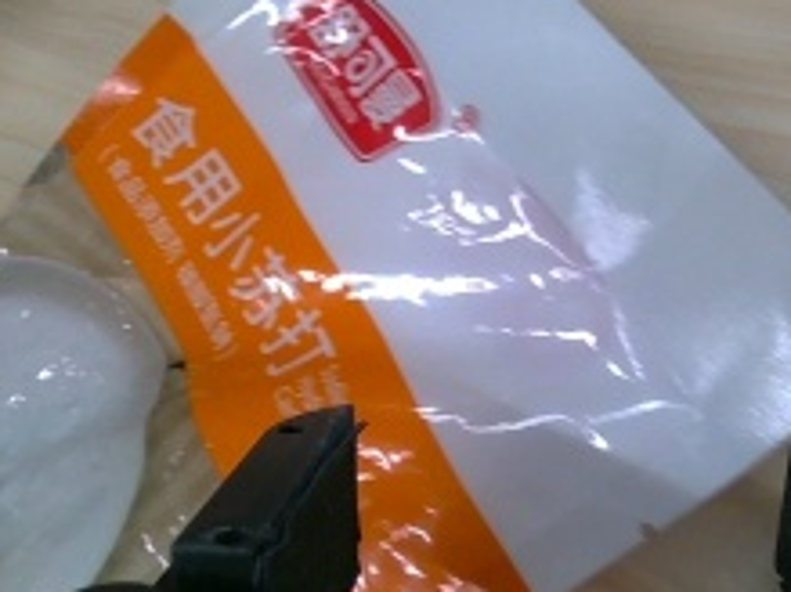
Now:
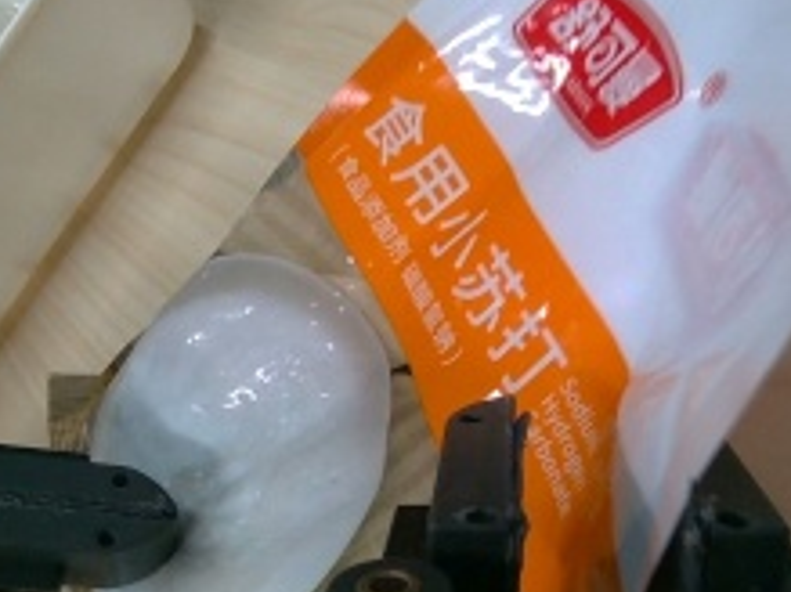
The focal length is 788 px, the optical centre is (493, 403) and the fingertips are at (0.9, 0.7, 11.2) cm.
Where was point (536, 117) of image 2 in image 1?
[302, 123]
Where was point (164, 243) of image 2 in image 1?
out of view
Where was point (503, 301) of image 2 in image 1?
[279, 301]
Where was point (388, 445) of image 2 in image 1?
[150, 431]
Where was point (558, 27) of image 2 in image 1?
[318, 32]
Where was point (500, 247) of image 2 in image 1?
[274, 249]
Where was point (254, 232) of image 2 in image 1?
[22, 232]
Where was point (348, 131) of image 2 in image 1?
[116, 130]
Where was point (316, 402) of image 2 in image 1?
[90, 400]
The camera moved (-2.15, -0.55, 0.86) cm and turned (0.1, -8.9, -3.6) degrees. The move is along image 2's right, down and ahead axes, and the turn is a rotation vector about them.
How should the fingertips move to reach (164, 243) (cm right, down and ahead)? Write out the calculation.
Match in image 1: out of view, so can't triangulate
Estimated depth ~ 24.4 cm
Right of the camera = (x - centre x) * depth / focal length = (164 - 493) * 24.4 / 788 = -10.2 cm
Down from the camera = (y - centre y) * depth / focal length = (243 - 403) * 24.4 / 788 = -5.0 cm
From the fingertips = (right, down, depth) - fingertips = (-10.2, -5.0, 24.4) - (0.9, 0.7, 11.2) = (-11.1, -5.7, 13.2) cm
Between the fingers? no
